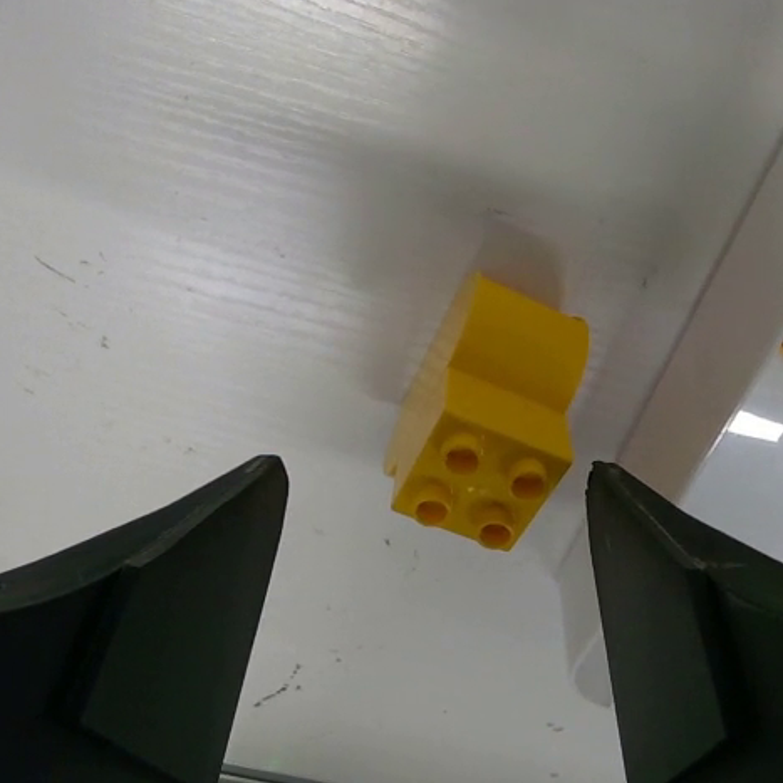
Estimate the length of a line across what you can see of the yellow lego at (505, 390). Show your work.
Real span ≈ 6.2 cm
Endpoints: (444, 528), (545, 303)
Apparent span = √((545 − 444)² + (528 − 303)²) = 247 px
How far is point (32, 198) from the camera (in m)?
0.175
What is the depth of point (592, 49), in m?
0.151
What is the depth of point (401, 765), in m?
0.318
